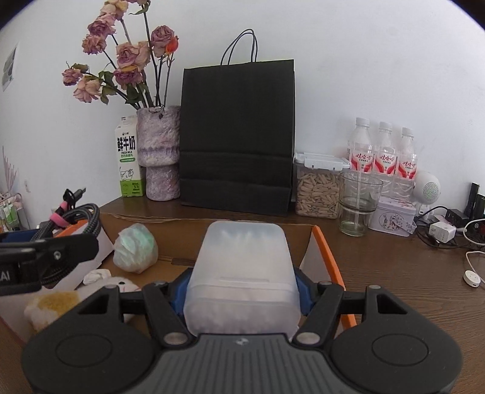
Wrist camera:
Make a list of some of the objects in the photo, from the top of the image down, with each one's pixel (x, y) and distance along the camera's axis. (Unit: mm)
dried pink rose: [161, 36]; 323 mm
dried pink rose: [127, 53]; 320 mm
dried pink rose: [143, 58]; 351 mm
dried pink rose: [125, 76]; 360 mm
dried pink rose: [86, 90]; 369 mm
black paper bag: [237, 125]; 434 mm
stone flower vase: [158, 128]; 472 mm
clear plastic bottle: [360, 153]; 433 mm
clear plastic bottle: [384, 165]; 431 mm
milk carton: [132, 175]; 571 mm
clear plastic bottle: [403, 182]; 431 mm
clear snack container: [317, 189]; 441 mm
clear drinking glass: [360, 192]; 367 mm
crumpled plastic bag: [135, 248]; 258 mm

